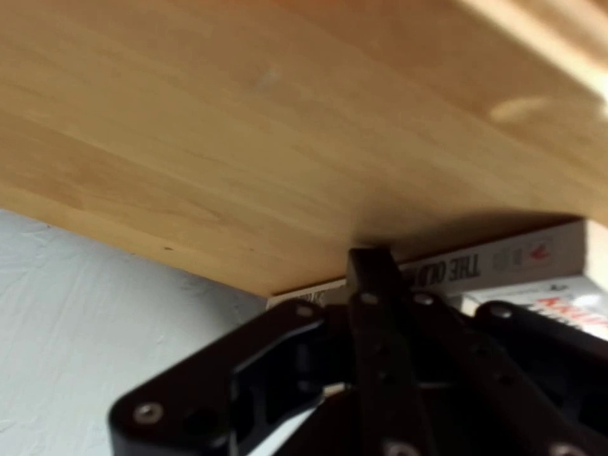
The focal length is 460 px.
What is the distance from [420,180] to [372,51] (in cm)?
4.5

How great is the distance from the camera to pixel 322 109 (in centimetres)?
10.4

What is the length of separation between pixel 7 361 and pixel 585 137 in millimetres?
272

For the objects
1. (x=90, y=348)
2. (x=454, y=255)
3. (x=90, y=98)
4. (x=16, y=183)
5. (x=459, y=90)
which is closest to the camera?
(x=459, y=90)

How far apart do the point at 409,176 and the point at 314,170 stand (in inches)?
1.00

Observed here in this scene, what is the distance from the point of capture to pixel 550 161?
105mm

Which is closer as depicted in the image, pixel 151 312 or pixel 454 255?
pixel 454 255

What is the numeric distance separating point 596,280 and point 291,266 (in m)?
0.119

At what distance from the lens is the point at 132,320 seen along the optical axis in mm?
272

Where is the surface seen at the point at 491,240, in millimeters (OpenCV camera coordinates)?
(57, 4, 145)

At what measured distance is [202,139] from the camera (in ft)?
0.412

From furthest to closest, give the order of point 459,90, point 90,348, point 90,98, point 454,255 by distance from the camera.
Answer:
point 90,348
point 454,255
point 90,98
point 459,90

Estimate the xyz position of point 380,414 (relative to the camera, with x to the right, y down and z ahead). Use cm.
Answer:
(1.2, 3.0, 7.6)

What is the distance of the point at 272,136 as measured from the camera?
117 mm

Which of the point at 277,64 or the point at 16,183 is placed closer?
the point at 277,64

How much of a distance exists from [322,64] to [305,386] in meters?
0.081

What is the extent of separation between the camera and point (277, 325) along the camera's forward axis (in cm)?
11.3

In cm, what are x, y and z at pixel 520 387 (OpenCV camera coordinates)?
(4.0, 2.9, 8.7)

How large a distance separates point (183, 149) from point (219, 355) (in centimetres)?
6.2

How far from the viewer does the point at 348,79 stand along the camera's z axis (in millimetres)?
93

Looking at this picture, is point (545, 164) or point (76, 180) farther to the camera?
point (76, 180)

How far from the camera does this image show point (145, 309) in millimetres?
276

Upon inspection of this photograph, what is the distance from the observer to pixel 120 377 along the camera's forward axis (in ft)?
0.862
